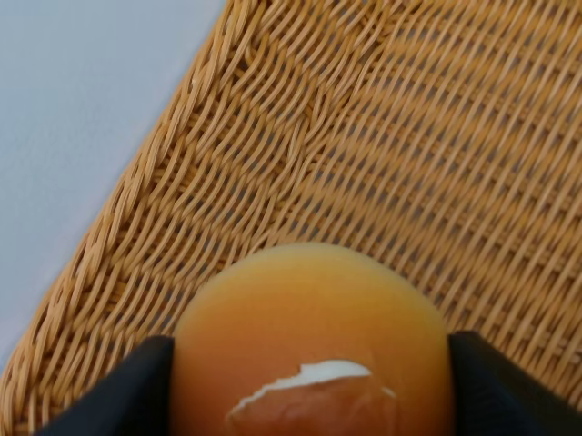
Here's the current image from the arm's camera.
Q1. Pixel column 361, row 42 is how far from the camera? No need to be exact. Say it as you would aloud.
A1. Twenty-three centimetres

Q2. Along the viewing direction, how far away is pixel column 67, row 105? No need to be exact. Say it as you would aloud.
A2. Twenty-three centimetres

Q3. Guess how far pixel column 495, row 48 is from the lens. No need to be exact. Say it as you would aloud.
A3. Twenty-two centimetres

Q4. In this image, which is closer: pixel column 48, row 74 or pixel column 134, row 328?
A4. Pixel column 134, row 328

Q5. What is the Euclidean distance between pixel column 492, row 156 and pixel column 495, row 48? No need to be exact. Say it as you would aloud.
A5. Five centimetres

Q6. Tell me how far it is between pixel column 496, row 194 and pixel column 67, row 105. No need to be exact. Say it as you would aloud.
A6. Eighteen centimetres

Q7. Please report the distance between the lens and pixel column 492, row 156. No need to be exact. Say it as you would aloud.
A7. Twenty-one centimetres

